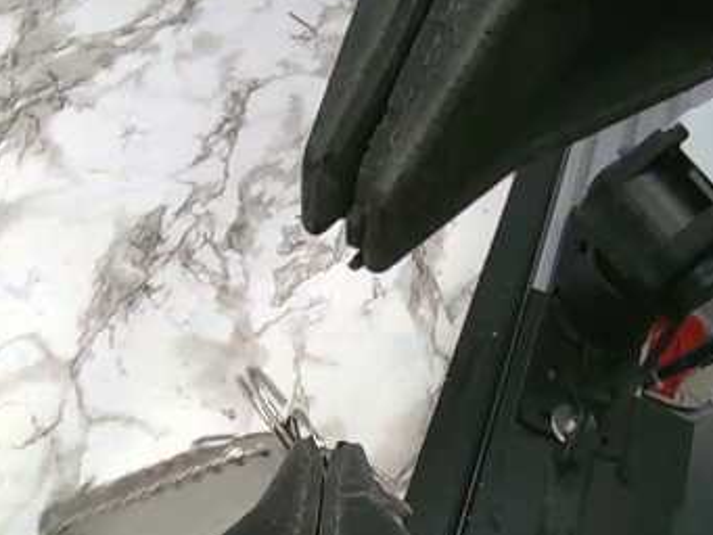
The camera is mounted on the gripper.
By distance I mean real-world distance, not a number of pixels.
As the crow flies, point <599, 49> to point <15, 103> is 51.8 cm.
Looking through the camera, point <688, 166> is about 43.4 cm away.
Measured from the camera, point <216, 299> is 50.0 cm away.
When point <707, 153> and point <15, 103> are compared by camera distance, the farther is point <15, 103>.
Along the camera's viewing axis, point <159, 72> is 60.9 cm out.
The camera sees point <599, 49> at a depth of 11.7 cm.
Point <471, 464> has a depth from the camera of 47.7 cm.
